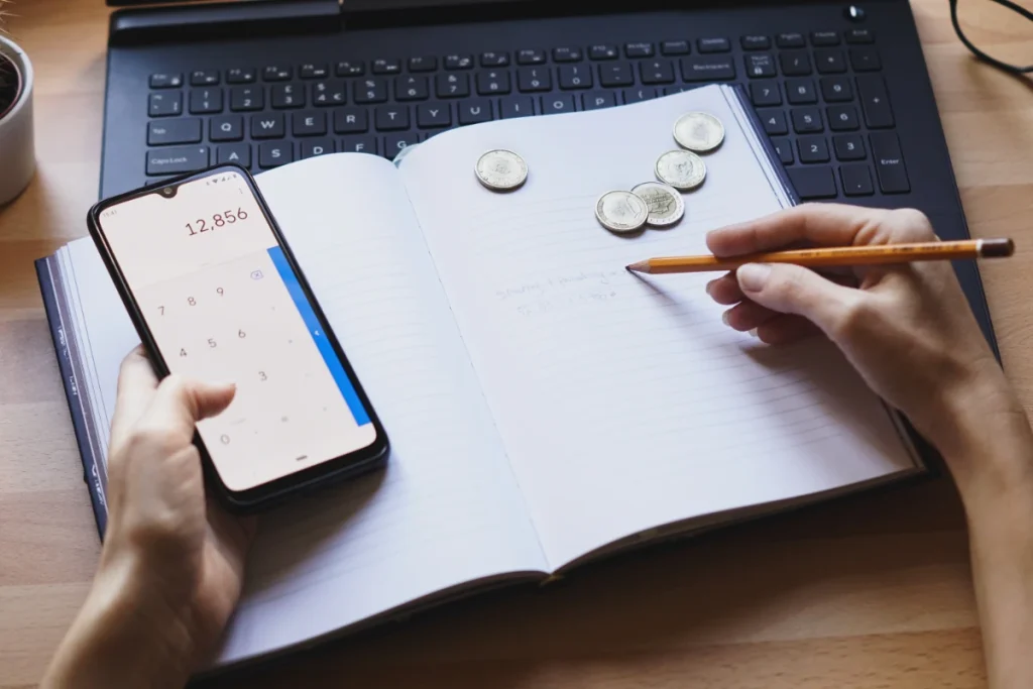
1. If you measured the laptop keyboard seen at (488, 86) with a tape, what would you get along its longest side (inches)? A rough figure will do. Spell it out.
Fourteen inches
2. If you measured the open notebook seen at (514, 371) with a tape, what would you get along its longest side (inches)? A rough figure will do. Spell it out.
Twelve inches
3. Which one is more in the foreground, the laptop keyboard seen at (488, 86) or the pencil seen at (835, 255)?
The pencil
4. How far is it from the laptop keyboard seen at (488, 86) over to the black phone case seen at (161, 368) (inches)? A rough figure will do. Spell it out.
Nine inches
